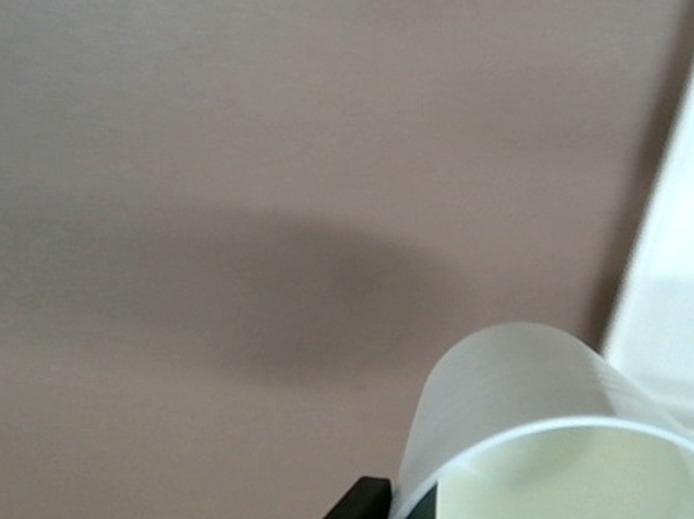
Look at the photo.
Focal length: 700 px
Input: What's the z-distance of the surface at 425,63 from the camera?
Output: approx. 263 millimetres
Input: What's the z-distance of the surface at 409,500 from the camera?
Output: approx. 129 millimetres
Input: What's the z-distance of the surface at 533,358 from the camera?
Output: approx. 166 millimetres
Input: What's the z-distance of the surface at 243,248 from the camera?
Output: approx. 292 millimetres
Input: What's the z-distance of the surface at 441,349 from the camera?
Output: approx. 296 millimetres
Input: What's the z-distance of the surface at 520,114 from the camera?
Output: approx. 264 millimetres
